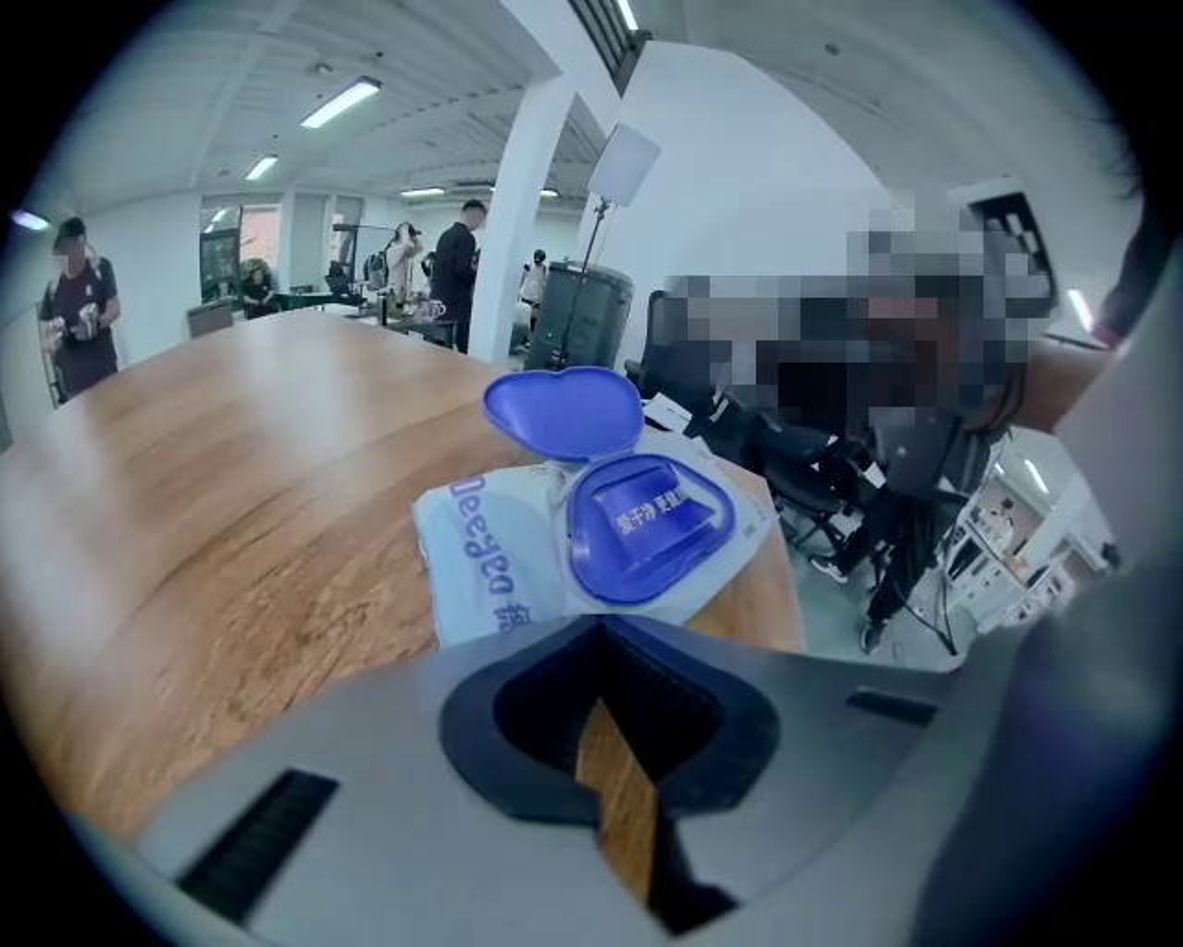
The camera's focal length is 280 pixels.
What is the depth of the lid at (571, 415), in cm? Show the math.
Physical span ~ 10.6 cm
Opposite edges: (490, 421), (641, 410)
Span in pixels = sqrt((641 - 490)**2 + (421 - 410)**2) = 151 px
Distance from the camera = focal length * physical span / span in pixels = 280 * 10.6 / 151 = 19.7 cm
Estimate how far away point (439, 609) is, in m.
0.100
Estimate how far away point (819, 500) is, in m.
1.173
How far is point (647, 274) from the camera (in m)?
2.041
